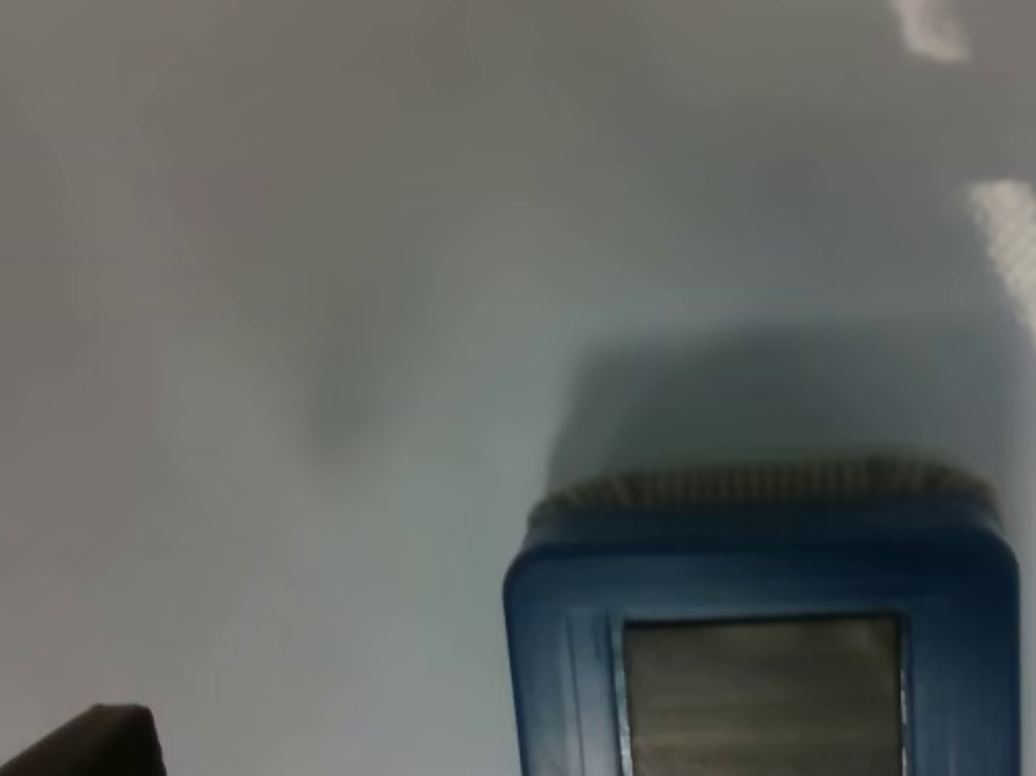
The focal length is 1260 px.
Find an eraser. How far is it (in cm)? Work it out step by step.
Location: (768, 729)
Edge pixels: (522, 750), (1017, 745)
Span in the image = √((1017 - 522)² + (750 - 745)²) = 495 px
Real span ≈ 5.5 cm
Distance from the camera = focal length × real span / span in the image = 1260 × 5.5 / 495 = 14.0 cm
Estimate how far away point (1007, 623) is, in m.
0.135
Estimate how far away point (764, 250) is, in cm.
15.2
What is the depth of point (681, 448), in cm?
15.9
